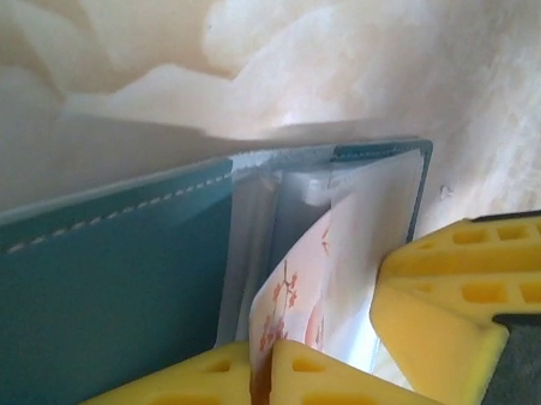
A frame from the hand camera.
> Tell me whether the surface at (112, 321) is closer to the camera than the surface at (334, 59).
yes
> How far does the camera sit from the surface at (290, 126) (cm)?
11.1
> the camera and the surface at (527, 337) less than 5 centimetres apart?
no
> How far from the surface at (122, 79) is the surface at (334, 59) (cm)?
5.7
> closer one? the surface at (73, 391) / the surface at (176, 342)
surface at (73, 391)
